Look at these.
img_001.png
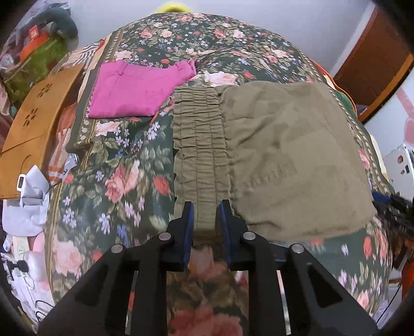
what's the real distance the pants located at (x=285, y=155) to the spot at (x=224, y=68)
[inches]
approx 8.2 in

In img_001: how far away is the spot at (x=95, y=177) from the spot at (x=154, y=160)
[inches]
Estimated: 4.7 in.

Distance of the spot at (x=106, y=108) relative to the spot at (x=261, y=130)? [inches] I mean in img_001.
11.2 in or so.

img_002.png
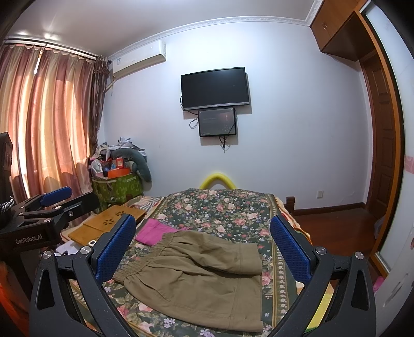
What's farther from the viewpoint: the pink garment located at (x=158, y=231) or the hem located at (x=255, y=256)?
The pink garment is further away.

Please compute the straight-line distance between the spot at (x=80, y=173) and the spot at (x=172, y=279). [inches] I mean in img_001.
roughly 7.8 in

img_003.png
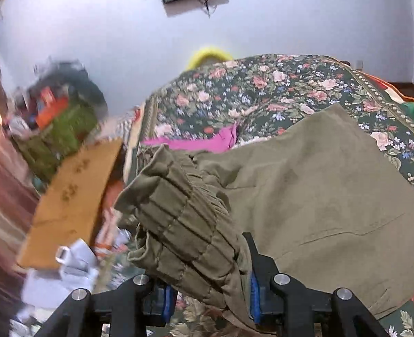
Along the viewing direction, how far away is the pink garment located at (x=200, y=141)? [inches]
It's 21.7 in away.

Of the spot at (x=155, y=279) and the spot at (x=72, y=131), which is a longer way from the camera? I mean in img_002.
The spot at (x=72, y=131) sits farther back.

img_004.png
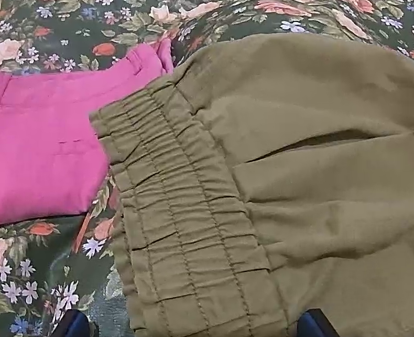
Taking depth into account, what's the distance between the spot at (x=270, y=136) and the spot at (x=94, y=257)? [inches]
Just about 3.9 in.

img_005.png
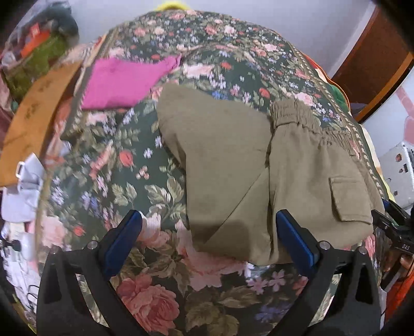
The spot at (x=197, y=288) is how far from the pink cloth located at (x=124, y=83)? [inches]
About 15.6 in.

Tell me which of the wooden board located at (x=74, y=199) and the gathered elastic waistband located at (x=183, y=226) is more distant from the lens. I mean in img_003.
That would be the wooden board.

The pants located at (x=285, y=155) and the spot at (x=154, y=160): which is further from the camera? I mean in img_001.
the spot at (x=154, y=160)

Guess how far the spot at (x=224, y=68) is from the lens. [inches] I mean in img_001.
Somewhere near 9.9 in.

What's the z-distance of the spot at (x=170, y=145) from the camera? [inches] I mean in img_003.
The depth is 20.8 in.

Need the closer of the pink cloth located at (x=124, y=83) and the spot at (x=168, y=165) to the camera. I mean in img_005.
The spot at (x=168, y=165) is closer to the camera.

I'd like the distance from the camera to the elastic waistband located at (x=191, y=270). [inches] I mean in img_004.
It's roughly 4.3 in from the lens.

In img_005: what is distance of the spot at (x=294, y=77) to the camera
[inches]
Estimated at 14.2 in.

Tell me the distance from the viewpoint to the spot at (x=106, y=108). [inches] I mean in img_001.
Looks like 10.0 in.

